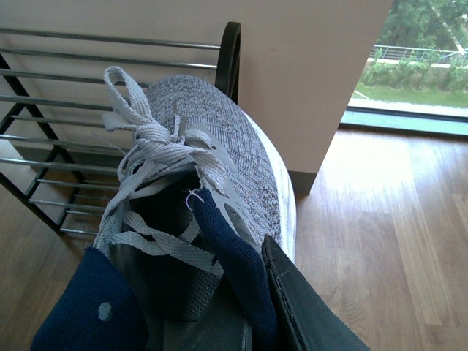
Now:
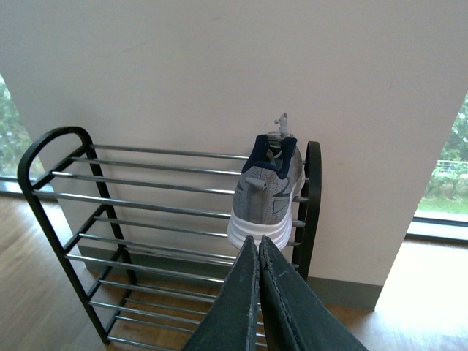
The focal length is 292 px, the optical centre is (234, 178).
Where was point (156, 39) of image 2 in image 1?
out of view
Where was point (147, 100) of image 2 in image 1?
out of view
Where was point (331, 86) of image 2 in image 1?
out of view
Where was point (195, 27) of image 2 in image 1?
out of view
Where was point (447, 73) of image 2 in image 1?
out of view
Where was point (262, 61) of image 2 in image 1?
out of view
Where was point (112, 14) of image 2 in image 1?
out of view
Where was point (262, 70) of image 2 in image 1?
out of view
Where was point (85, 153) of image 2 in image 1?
out of view
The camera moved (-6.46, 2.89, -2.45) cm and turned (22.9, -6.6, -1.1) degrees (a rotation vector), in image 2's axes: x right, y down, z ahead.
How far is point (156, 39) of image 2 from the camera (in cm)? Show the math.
Same point in image 1: out of view, so can't triangulate
Depth ≈ 50.7 cm
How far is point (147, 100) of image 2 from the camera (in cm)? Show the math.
Same point in image 1: out of view, so can't triangulate
Depth ≈ 57.4 cm
